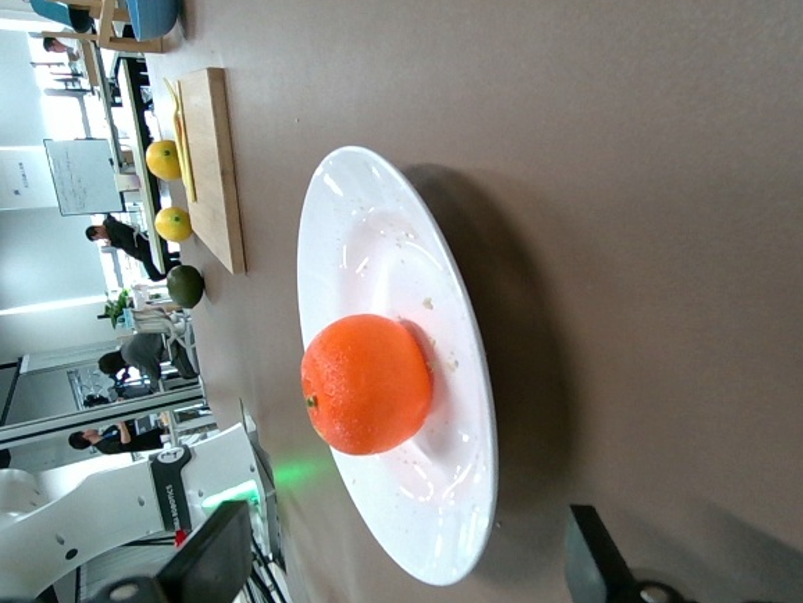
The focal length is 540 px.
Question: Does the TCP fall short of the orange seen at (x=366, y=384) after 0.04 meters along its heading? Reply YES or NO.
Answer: YES

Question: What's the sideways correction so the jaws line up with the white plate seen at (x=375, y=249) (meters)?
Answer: 0.029 meters to the left, more or less.

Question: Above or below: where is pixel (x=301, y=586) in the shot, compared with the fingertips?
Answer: In the shot, pixel (x=301, y=586) is below the fingertips.

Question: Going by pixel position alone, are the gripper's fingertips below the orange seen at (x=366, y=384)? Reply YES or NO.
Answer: YES.

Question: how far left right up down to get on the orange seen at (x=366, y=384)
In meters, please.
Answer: 0.028 meters to the left and 0.017 meters up, roughly.

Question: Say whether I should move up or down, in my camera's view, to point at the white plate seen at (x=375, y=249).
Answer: Shift up, then it points at the white plate seen at (x=375, y=249).

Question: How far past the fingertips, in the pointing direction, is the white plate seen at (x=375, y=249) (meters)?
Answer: That'd be 0.155 meters.

